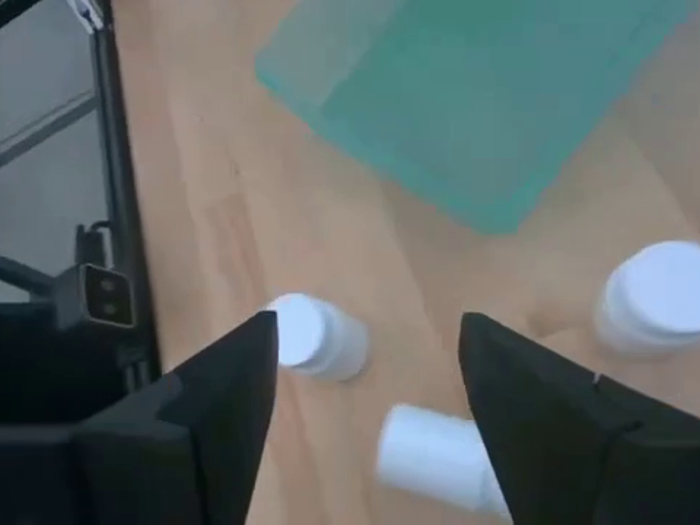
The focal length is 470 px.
point-to-point distance the surface at (306,325)–the bottle @ (432,458) ... 83 millimetres
which farther the surface at (286,277) or the surface at (630,325) ... the surface at (286,277)
which nearer the surface at (454,215) or the bottle @ (432,458) ... the bottle @ (432,458)
the surface at (206,165) z distance from camera ... 381 millimetres
lens-to-surface at (540,385) distance ... 76 millimetres
the surface at (306,325) or the surface at (5,460) farther away ... the surface at (306,325)
Distance (the surface at (206,165), the surface at (5,460)) ... 371 millimetres
straight-line distance the surface at (630,325) to the surface at (540,385) ... 150 millimetres
